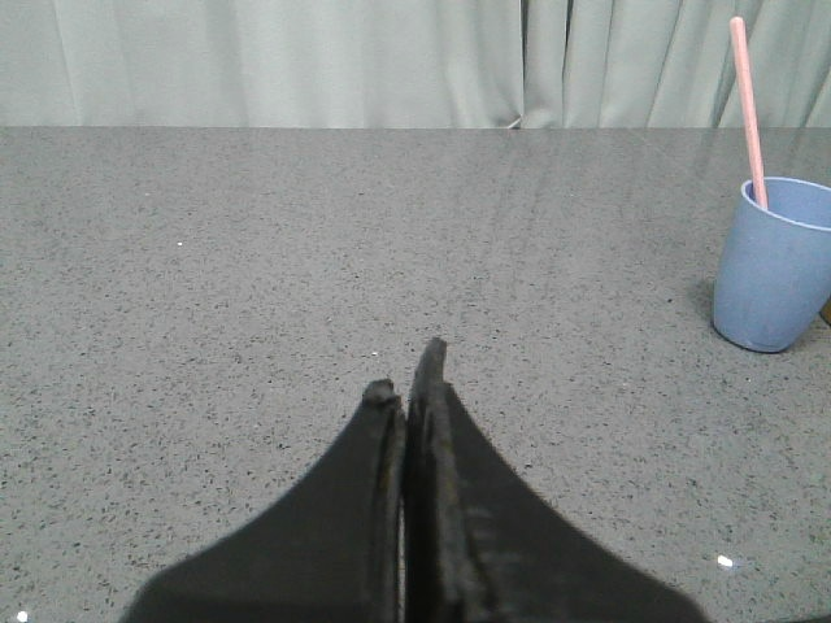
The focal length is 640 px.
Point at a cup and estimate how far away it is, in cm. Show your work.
Location: (774, 269)
Edges: (760, 350), (795, 180)
Apparent span = √((795 − 760)² + (350 − 180)²) = 174 px
Actual span ≈ 12.0 cm
Depth = focal length × actual span / apparent span = 640 × 12.0 / 174 = 44.1 cm
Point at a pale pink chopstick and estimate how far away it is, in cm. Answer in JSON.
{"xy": [736, 25], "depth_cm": 41.5}
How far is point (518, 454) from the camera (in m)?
0.359
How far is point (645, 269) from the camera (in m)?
0.544
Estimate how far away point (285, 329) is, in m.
0.444
